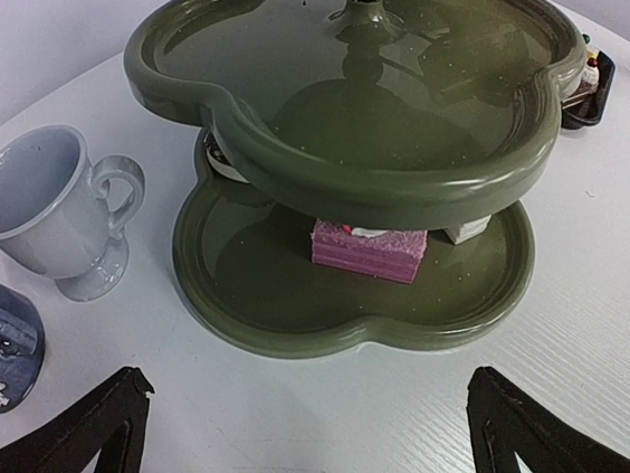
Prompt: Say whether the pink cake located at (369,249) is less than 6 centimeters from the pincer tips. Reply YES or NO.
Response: NO

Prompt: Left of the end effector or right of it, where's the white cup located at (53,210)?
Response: left

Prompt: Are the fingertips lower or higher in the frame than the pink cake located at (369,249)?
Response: lower

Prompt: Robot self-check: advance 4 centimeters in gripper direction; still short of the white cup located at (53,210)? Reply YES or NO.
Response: YES

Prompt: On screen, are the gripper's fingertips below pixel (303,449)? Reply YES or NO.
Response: NO

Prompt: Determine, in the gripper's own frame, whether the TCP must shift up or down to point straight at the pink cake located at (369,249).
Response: down

